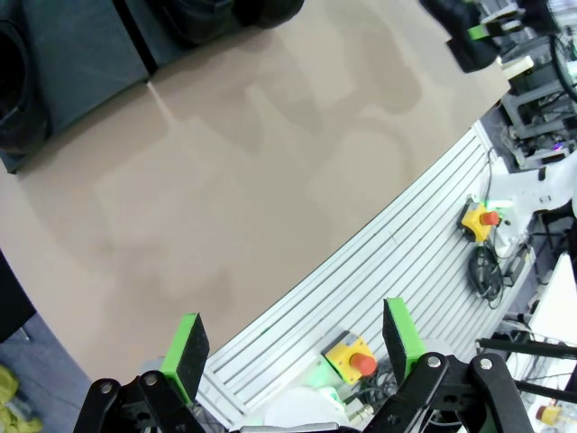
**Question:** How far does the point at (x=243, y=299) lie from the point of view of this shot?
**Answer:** Approx. 43.8 cm.

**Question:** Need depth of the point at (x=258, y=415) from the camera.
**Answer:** Approx. 55.7 cm.

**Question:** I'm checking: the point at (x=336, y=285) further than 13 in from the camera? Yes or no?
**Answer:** Yes.

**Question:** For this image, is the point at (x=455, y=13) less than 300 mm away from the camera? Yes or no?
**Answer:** No.

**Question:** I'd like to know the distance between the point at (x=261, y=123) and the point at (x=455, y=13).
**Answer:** Approx. 42.0 cm.

